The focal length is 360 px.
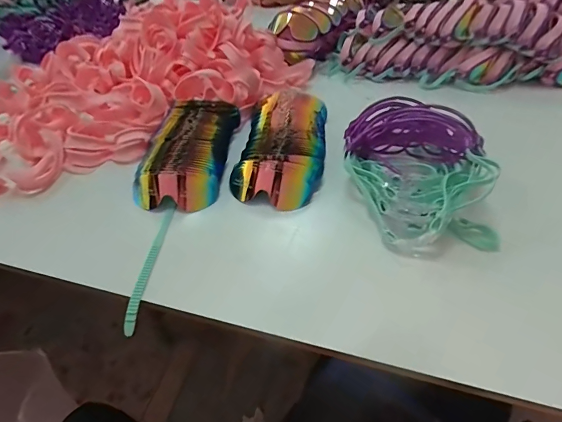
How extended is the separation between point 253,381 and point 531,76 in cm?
102.1

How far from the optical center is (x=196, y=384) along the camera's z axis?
3.510 feet

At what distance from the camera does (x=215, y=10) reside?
814 millimetres

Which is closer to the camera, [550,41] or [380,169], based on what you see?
[380,169]

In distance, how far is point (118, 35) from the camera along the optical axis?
2.719ft

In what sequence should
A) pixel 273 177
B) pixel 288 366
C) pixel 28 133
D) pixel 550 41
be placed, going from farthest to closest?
1. pixel 288 366
2. pixel 550 41
3. pixel 28 133
4. pixel 273 177

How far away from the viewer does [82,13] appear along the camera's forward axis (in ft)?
3.741

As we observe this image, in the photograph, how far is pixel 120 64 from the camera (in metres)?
0.834

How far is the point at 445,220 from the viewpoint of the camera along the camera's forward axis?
0.443m

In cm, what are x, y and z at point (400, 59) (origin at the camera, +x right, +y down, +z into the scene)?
(25.7, -32.6, 81.9)

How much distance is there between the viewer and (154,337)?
1136mm

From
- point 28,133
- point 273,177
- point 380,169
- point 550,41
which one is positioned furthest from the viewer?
point 550,41

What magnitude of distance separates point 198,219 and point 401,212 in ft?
0.905

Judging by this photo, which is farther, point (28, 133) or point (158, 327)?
point (158, 327)

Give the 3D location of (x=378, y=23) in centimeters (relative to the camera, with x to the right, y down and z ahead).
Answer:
(21.3, -41.0, 83.1)

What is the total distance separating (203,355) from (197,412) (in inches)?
6.23

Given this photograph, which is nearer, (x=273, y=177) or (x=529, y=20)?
(x=273, y=177)

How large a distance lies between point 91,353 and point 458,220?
1.151m

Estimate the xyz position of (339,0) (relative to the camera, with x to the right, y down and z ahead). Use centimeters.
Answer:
(15.1, -54.9, 98.6)

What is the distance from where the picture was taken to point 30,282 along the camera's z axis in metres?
1.228

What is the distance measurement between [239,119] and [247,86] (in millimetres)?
71

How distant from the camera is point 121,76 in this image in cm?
84.3

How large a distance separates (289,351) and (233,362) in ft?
0.619
